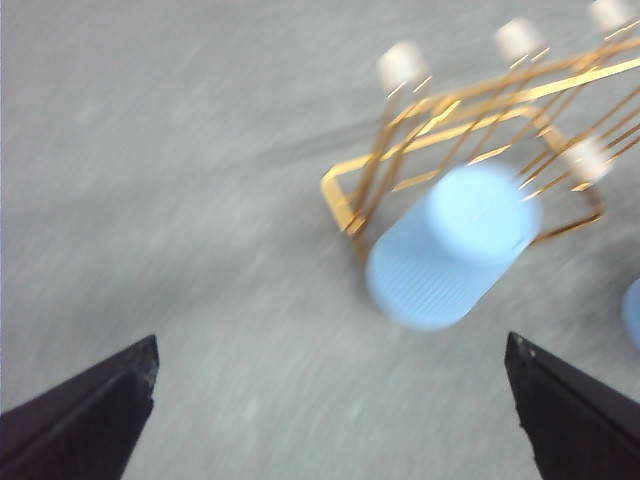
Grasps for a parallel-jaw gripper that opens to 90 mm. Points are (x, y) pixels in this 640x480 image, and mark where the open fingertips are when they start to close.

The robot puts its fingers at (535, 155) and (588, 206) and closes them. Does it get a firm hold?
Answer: Yes

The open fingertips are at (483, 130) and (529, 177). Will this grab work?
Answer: No

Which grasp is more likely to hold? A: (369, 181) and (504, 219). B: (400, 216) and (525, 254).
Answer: B

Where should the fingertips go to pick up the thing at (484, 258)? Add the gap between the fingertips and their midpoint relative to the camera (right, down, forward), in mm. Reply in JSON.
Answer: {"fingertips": [[406, 192], [509, 291]], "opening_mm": 81, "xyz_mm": [71, 1, 263]}

